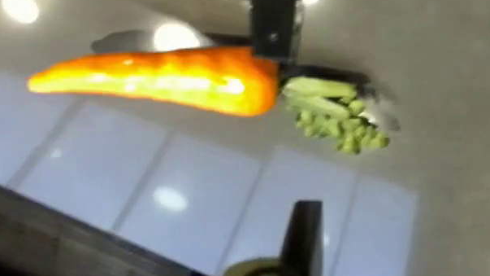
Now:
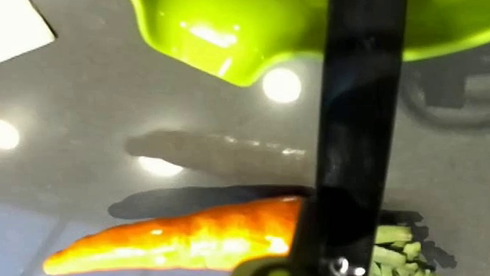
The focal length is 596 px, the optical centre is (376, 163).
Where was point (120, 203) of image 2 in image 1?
[101, 40]
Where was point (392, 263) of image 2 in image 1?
[338, 116]
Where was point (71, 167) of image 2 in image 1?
[57, 1]
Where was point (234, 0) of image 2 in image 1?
out of view
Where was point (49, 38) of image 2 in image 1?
out of view
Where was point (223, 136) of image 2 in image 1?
out of view
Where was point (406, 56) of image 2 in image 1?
out of view
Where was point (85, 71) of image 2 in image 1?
out of view
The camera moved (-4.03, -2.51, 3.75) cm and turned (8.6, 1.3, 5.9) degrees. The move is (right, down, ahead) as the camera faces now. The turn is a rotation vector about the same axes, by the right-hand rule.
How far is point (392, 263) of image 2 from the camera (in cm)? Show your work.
Same point in image 1: (338, 116)
Lens distortion: small
With the camera's turn undone = (338, 116) rotated by (-8.6, -1.3, -5.9) degrees = (324, 210)
Shift in x = 324 − 392 = -68 px
Pixels from centre = 324 − 376 = -52 px
Depth = (focal length × move right − pixels from centre × move ahead) / shift = (596 × (-4.03) − (-52) × 3.75) / (-68) = (-2401.88 − (-195)) / (-68) = -2206.88 / (-68) = 32.5 cm
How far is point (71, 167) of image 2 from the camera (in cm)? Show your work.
Same point in image 1: (57, 1)
Lens distortion: small
With the camera's turn undone = (57, 1) rotated by (-8.6, -1.3, -5.9) degrees = (37, 126)
Shift in y = 126 − 167 = -41 px
Pixels from centre = 126 − 163 = -37 px
Depth = (focal length × move down − pixels from centre × move ahead) / shift = (596 × (-2.51) − (-37) × 3.75) / (-41) = (-1495.96 − (-138.75)) / (-41) = -1357.21 / (-41) = 33.1 cm
